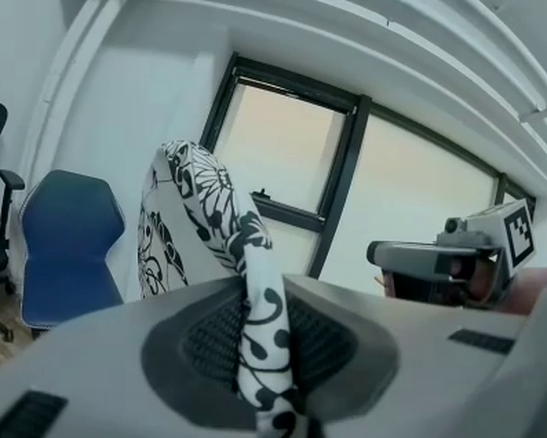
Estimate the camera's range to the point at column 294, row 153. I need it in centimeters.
~129.6 centimeters
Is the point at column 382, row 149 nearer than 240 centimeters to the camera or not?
Yes
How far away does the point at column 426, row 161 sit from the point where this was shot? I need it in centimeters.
~134.2 centimeters
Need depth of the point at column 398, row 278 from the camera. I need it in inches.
~8.5 inches
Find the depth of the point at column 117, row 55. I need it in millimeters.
~764 millimeters
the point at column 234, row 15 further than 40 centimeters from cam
Yes
